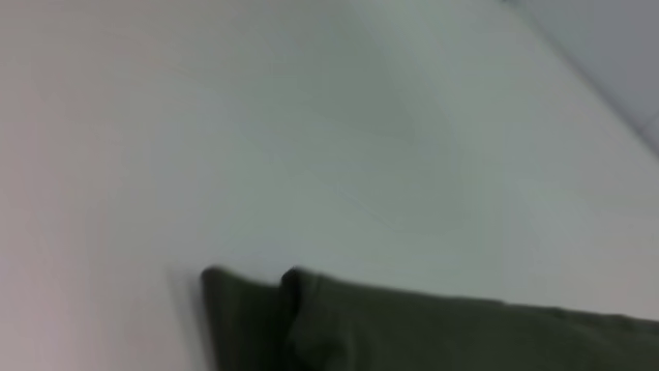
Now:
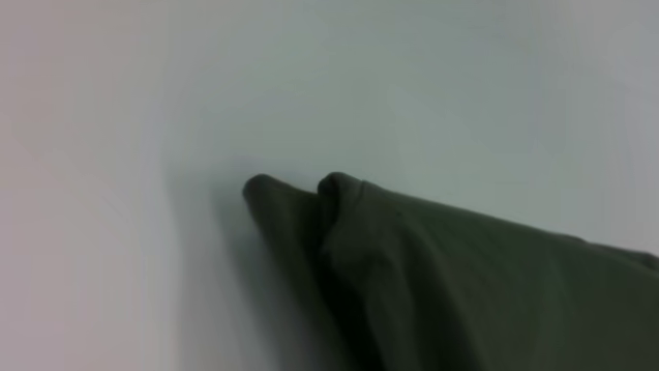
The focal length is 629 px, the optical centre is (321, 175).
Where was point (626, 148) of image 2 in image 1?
[504, 211]
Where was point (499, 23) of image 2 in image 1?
[383, 111]
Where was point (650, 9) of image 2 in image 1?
[513, 94]
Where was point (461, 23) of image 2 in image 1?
[351, 113]
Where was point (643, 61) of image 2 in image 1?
[512, 137]
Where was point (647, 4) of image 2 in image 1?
[510, 90]
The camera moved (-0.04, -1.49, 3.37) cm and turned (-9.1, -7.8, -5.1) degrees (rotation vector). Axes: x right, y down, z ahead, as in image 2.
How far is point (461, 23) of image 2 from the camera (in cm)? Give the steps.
Match in image 1: (351, 113)
Lens distortion: small
Without the rotation = (351, 113) rotated by (9.1, 7.8, 5.1) degrees = (450, 15)
Parallax in x = 450 - 461 = -11 px
Pixels from centre = 450 - 321 = 129 px
Depth = (focal length * move right - pixels from centre * move ahead) / parallax = (629 * (-0.04) - 129 * 3.37) / (-11) = (-25.16 - 434.73) / (-11) = -459.89 / (-11) = 41.8 cm
